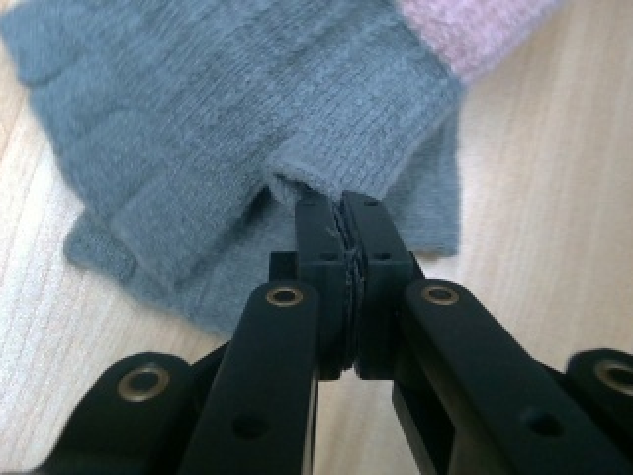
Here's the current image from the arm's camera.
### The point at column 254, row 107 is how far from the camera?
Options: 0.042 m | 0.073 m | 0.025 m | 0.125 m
0.125 m

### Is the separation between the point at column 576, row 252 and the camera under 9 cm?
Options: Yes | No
No

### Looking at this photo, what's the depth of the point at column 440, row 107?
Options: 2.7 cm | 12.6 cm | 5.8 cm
12.6 cm

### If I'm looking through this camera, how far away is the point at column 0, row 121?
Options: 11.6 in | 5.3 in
5.3 in

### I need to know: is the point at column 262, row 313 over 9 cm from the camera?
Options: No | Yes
No

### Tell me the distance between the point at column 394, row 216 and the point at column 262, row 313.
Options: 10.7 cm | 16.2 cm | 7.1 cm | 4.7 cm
7.1 cm

